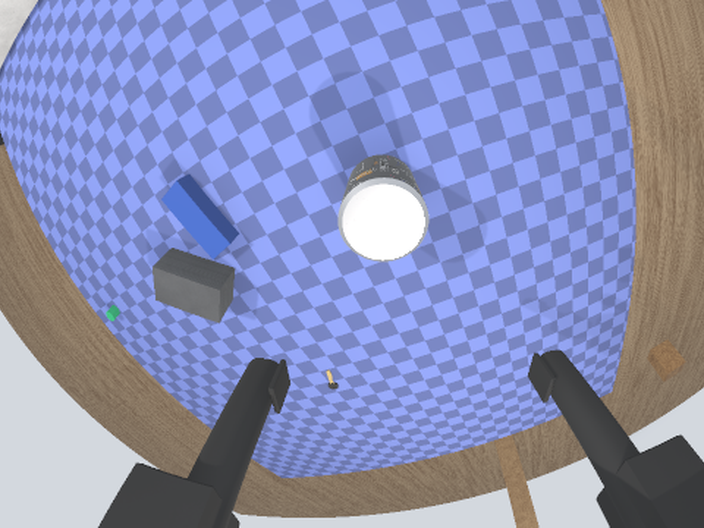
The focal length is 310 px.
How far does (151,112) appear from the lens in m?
0.307

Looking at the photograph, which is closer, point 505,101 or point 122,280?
point 505,101

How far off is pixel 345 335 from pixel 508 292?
245 millimetres

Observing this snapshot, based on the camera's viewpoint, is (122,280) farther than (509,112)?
Yes

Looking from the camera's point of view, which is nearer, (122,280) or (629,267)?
(629,267)

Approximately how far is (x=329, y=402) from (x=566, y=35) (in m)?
0.674

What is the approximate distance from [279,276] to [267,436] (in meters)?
0.461

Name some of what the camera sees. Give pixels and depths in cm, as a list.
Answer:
- can [383, 210]: 24.1 cm
- block [200, 216]: 34.1 cm

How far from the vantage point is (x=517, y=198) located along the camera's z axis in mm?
334

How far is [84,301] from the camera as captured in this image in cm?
175.9

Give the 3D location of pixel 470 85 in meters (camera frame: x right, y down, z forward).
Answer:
(0.119, -0.189, 0.276)

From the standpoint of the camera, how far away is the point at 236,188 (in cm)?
35.4

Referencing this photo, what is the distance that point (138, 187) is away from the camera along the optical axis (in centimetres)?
35.7

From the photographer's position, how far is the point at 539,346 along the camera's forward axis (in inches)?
17.90

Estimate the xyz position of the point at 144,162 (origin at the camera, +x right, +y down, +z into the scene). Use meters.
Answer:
(-0.279, -0.132, 0.340)

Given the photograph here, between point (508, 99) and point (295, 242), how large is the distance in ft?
0.989

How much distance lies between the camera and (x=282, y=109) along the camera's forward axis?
305mm

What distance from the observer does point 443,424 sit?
0.578 metres
